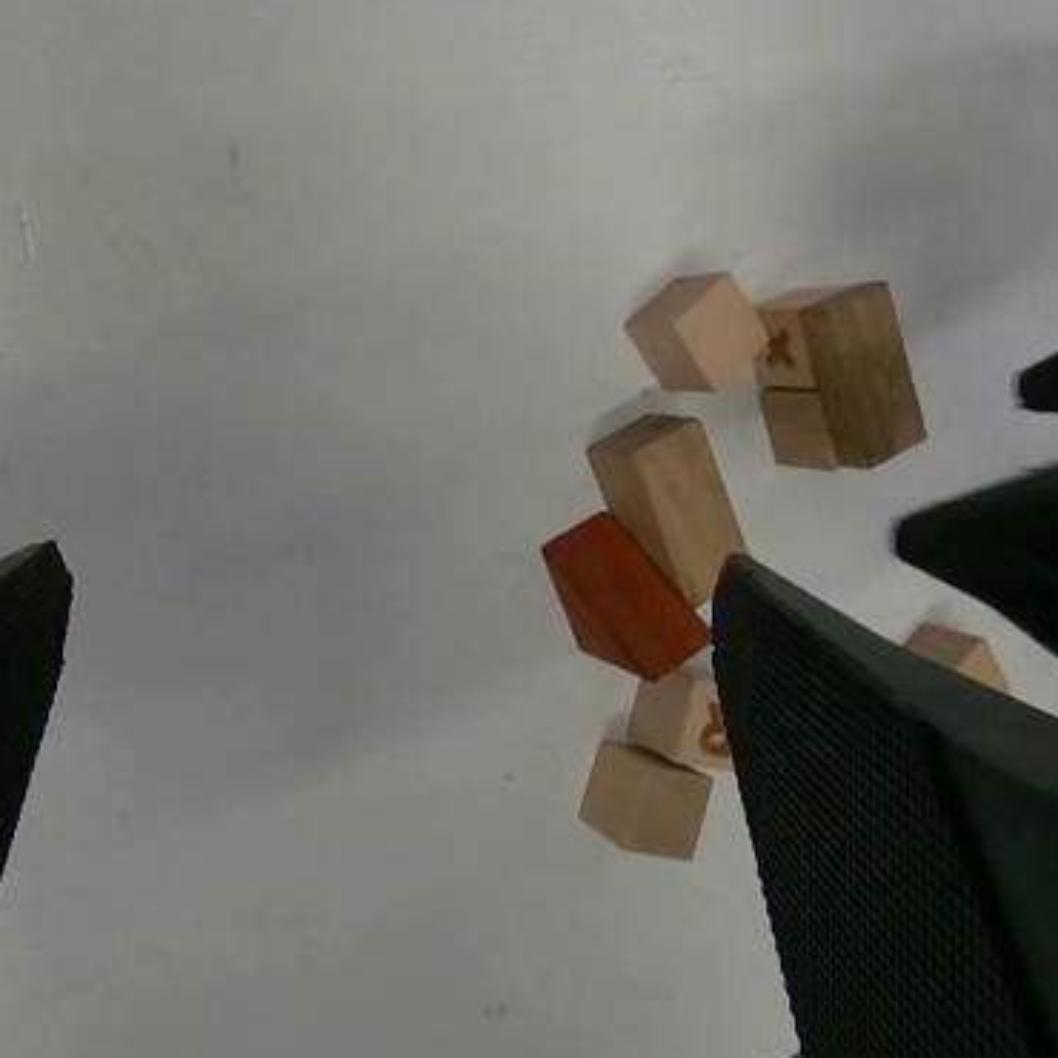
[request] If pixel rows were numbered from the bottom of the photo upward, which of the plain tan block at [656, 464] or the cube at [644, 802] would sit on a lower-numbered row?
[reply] The cube.
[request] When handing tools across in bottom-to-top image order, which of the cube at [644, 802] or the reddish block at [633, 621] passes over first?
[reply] The cube.
